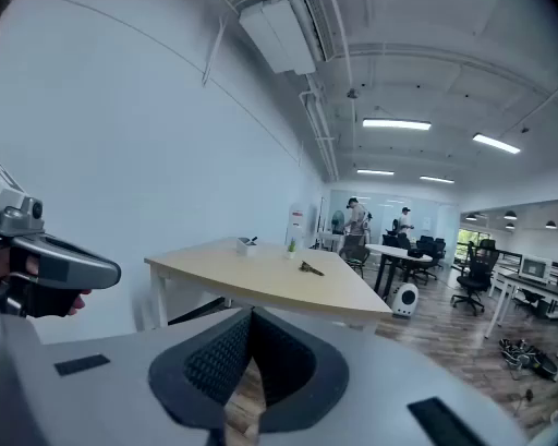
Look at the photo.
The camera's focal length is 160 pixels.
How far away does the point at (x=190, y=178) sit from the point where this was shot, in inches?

43.4

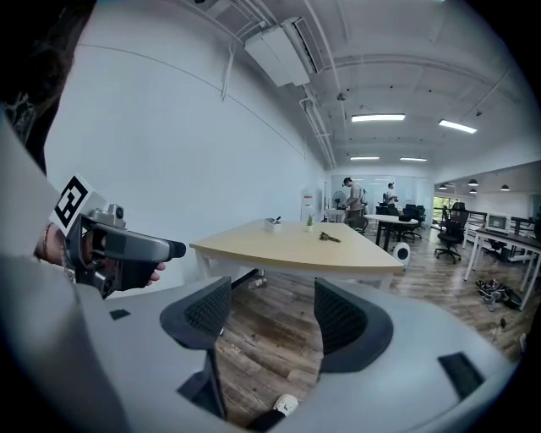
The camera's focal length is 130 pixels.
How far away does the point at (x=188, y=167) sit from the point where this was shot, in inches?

33.8

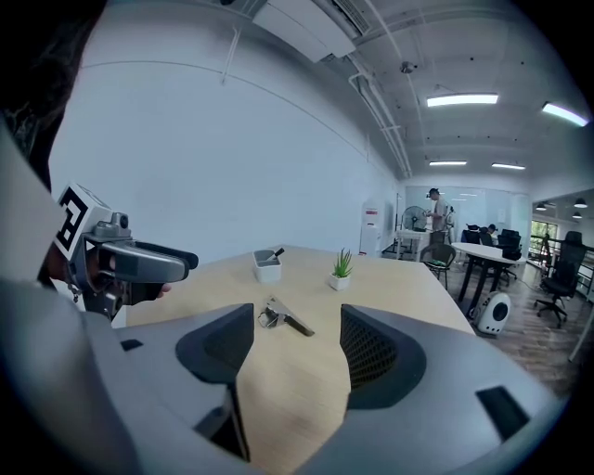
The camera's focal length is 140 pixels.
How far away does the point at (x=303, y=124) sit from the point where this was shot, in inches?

49.4

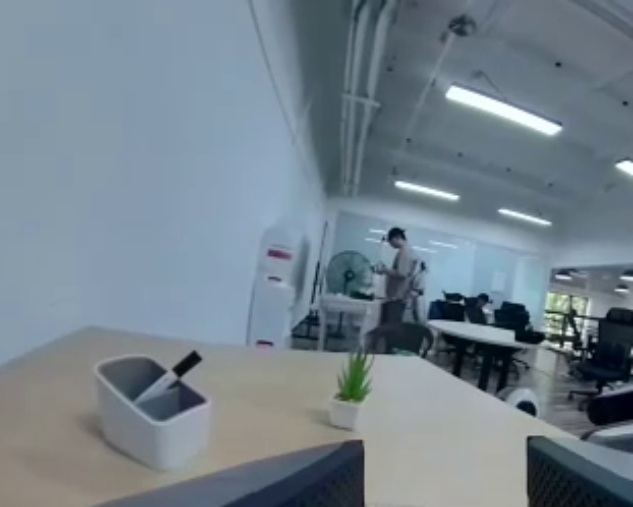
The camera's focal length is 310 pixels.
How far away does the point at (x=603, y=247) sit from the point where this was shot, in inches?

140.5

